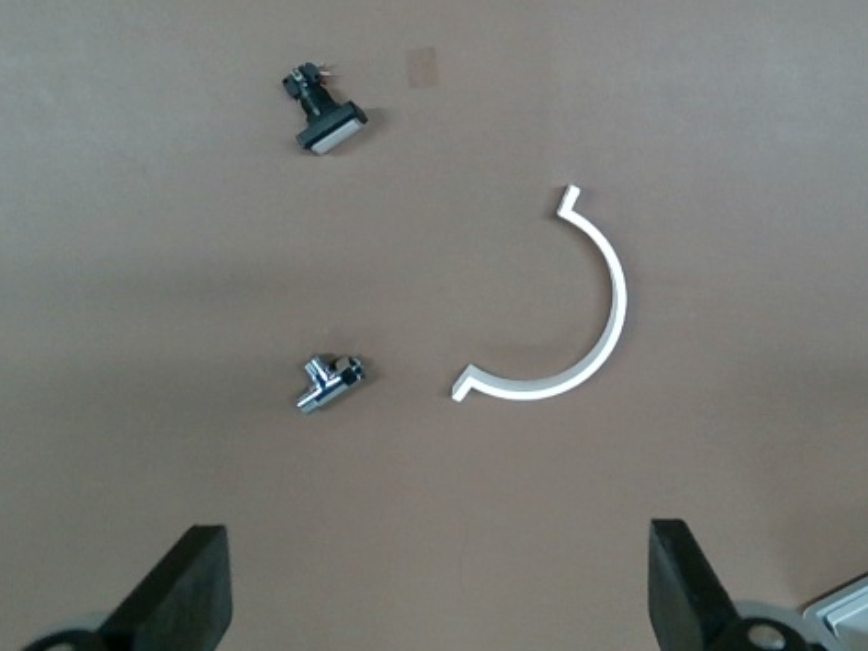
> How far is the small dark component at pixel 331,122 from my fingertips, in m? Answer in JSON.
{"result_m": 0.421}
